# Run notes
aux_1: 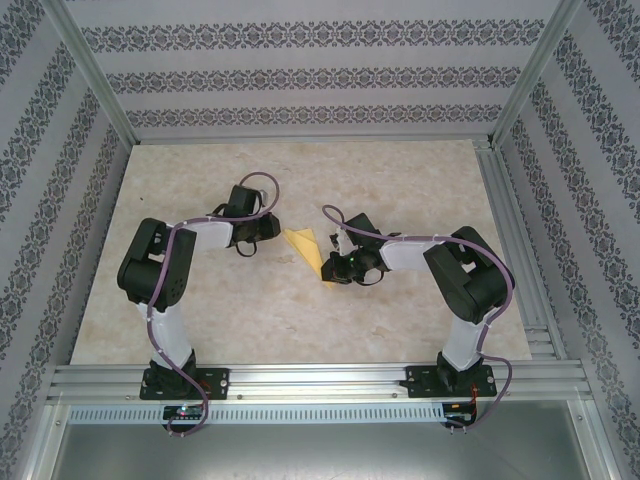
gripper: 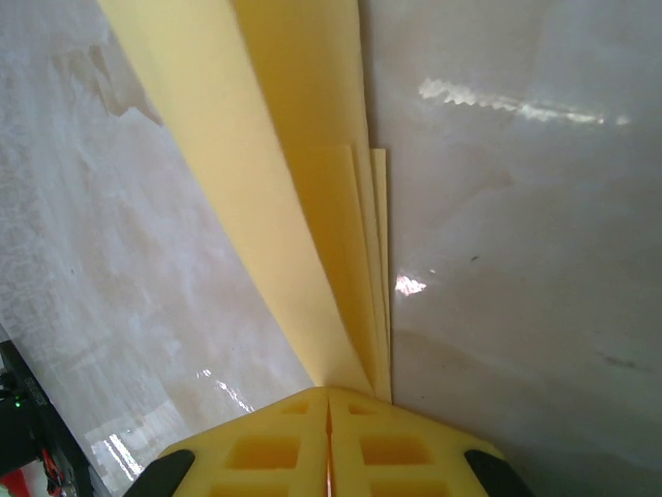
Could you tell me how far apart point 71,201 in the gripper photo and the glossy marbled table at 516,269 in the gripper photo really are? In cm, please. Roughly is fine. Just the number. 19
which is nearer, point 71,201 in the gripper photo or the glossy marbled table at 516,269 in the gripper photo glossy marbled table at 516,269 in the gripper photo
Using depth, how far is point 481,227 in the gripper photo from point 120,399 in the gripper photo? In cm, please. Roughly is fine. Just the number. 21
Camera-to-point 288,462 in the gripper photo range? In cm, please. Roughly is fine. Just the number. 7
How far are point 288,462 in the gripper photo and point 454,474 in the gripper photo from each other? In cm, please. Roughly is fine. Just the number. 3
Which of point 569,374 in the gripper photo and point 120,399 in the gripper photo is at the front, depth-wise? point 569,374 in the gripper photo
